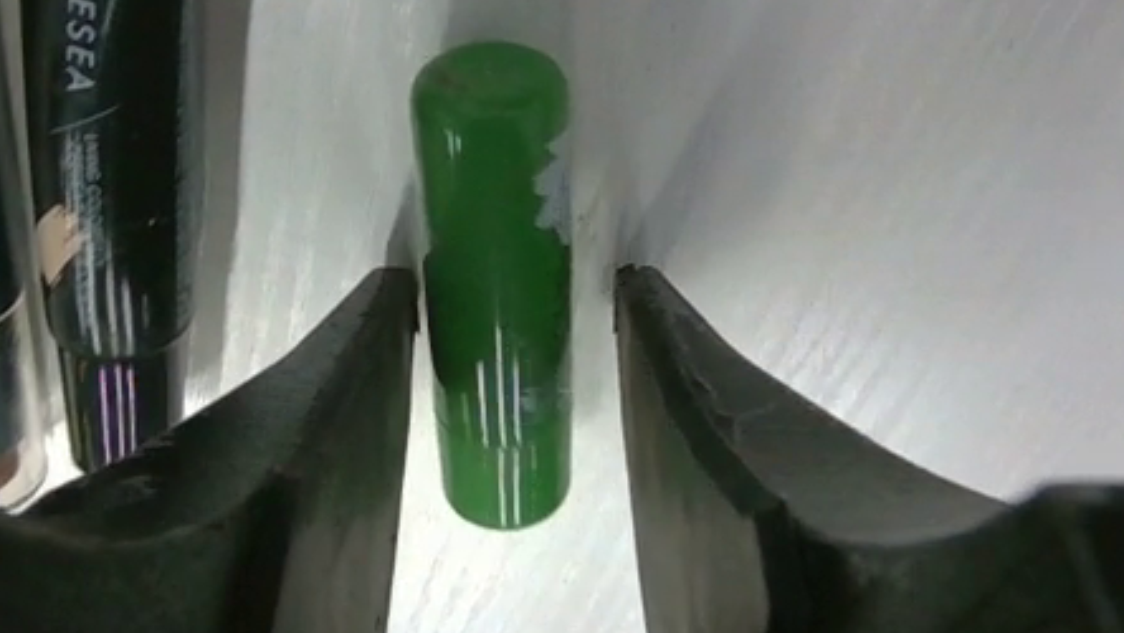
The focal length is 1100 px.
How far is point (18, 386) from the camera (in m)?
0.150
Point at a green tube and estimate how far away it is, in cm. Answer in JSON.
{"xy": [487, 94], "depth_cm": 12.3}
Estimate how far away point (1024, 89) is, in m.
0.136
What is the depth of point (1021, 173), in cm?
14.3
